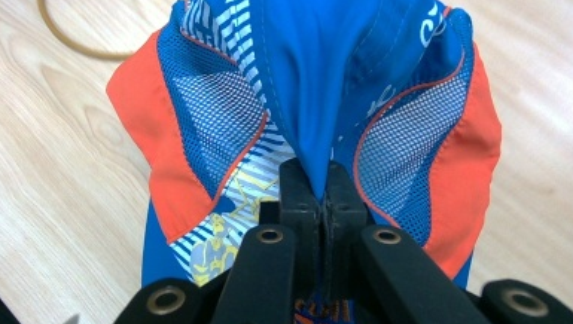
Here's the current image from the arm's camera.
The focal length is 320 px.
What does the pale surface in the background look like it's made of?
It looks like light wood, or a wood-grain laminate.
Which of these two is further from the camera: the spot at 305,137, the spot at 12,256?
The spot at 12,256
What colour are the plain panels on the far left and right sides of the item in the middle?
The side panels are bright orange-red.
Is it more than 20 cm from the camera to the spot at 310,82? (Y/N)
N
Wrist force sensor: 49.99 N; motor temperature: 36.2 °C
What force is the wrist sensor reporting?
The wrist force sensor is reporting 49.99 N.
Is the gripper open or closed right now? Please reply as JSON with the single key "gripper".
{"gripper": "closed"}
